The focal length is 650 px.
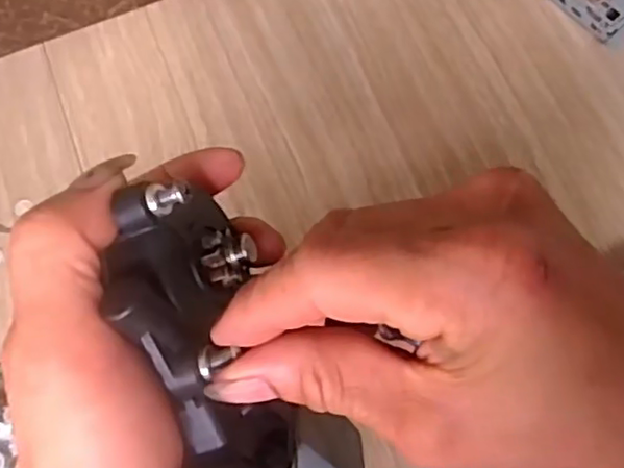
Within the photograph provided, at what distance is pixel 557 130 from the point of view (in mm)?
797

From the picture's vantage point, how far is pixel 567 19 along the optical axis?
831mm

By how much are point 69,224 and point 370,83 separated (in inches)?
27.92

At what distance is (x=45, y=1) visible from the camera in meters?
0.941

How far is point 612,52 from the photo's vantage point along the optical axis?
2.639 ft

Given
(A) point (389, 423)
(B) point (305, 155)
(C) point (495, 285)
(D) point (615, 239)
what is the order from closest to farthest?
(C) point (495, 285), (A) point (389, 423), (D) point (615, 239), (B) point (305, 155)

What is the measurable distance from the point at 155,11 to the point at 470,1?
0.442m

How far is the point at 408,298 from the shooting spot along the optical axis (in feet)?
0.483

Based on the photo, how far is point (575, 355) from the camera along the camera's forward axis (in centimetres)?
15.0

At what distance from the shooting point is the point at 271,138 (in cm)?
85.5

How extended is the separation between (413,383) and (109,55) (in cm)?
84.7

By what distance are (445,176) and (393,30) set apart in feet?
0.740

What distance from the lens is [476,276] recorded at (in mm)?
140

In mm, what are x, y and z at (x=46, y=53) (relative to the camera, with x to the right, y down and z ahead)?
(-355, -248, 916)

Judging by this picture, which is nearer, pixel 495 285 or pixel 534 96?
pixel 495 285

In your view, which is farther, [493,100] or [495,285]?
[493,100]

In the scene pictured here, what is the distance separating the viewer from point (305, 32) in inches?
34.96

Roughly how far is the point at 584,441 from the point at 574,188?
2.254 ft

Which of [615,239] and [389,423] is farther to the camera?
[615,239]

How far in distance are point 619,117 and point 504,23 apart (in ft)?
0.671

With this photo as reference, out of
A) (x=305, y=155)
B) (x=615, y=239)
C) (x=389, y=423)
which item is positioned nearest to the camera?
(x=389, y=423)

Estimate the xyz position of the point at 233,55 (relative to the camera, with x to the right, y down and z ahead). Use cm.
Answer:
(-10.3, -24.7, 89.5)

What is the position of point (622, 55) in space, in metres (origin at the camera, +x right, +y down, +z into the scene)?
(0.412, -0.236, 0.802)
